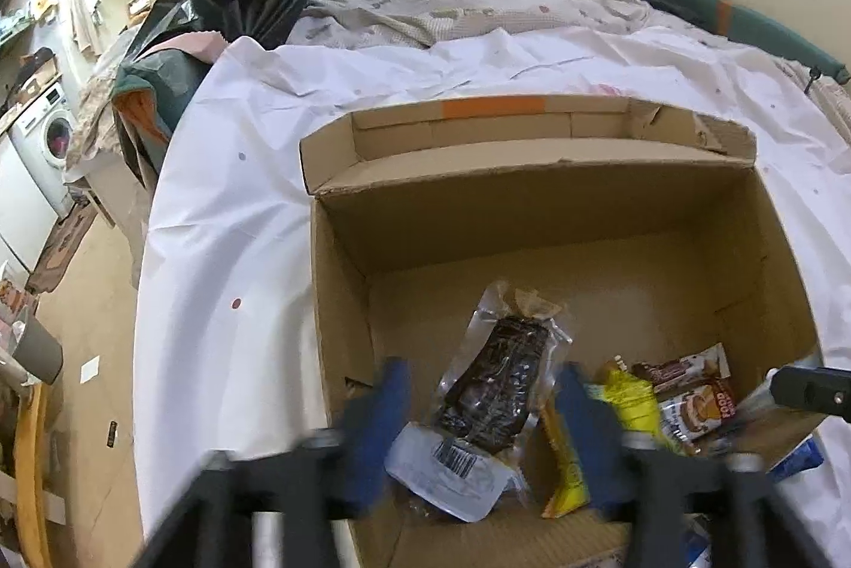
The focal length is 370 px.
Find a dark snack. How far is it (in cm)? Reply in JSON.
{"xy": [486, 405], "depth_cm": 21.1}
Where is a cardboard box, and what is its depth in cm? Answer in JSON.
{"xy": [635, 211], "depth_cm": 24.0}
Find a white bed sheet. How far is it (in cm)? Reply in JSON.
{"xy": [224, 373], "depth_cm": 23.7}
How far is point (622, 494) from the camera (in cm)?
6.4
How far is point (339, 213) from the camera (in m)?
0.17
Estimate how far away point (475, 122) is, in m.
0.33
